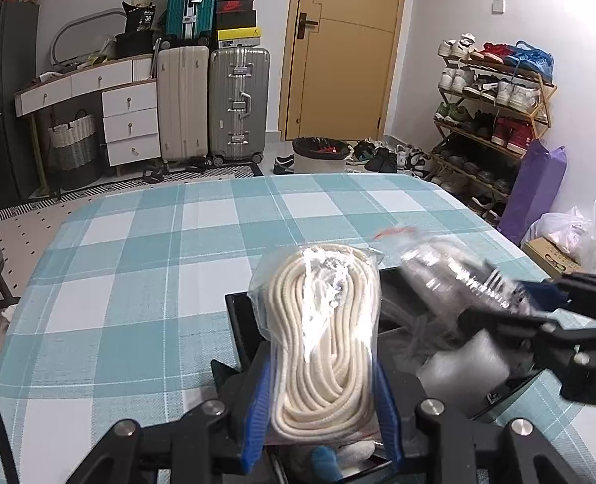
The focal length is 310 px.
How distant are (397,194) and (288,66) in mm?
1928

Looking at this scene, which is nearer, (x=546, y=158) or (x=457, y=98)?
(x=546, y=158)

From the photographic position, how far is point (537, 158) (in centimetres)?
100.9

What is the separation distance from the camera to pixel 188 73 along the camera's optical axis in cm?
145.3

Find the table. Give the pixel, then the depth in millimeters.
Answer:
(128,288), 275 millimeters

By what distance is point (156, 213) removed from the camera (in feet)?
1.327

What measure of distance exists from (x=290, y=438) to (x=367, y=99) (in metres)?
2.572

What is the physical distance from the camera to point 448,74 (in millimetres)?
1390

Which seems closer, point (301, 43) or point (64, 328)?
point (64, 328)

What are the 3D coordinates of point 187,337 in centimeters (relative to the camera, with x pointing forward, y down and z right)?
(23.3, 7.7, -9.3)

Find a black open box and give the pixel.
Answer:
(247, 323)

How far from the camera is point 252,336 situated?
0.620ft

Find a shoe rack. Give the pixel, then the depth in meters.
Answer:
[495, 100], 1.139 meters

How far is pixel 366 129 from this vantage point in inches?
95.45

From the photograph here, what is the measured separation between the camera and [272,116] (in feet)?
7.168

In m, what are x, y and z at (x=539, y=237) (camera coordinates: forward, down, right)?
(1.062, -0.048, 1.084)

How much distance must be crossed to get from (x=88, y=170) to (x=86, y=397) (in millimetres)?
1932

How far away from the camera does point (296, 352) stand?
0.350 feet

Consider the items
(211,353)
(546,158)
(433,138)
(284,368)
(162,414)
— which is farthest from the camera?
(433,138)

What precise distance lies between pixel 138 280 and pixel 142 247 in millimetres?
63
